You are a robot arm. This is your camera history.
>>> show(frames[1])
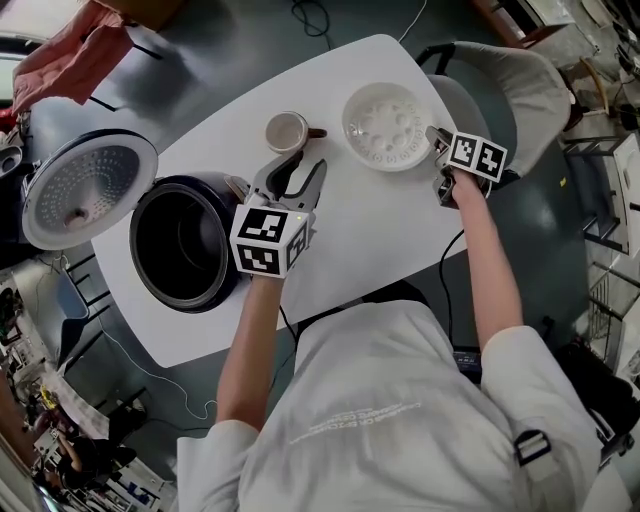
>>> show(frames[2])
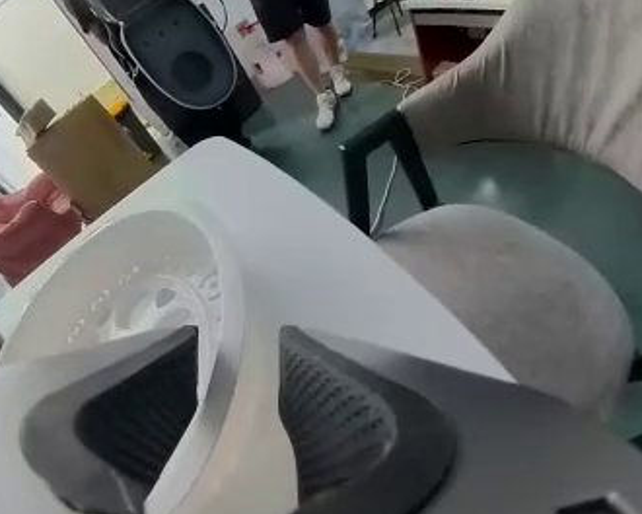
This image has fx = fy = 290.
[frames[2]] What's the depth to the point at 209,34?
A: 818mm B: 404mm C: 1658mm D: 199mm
A
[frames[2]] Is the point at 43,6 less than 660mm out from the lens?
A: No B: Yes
A
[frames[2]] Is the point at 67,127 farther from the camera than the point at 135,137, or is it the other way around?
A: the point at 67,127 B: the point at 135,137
B
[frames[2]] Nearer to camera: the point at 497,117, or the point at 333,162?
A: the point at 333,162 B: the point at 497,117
B
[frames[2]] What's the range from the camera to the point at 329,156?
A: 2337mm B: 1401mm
B
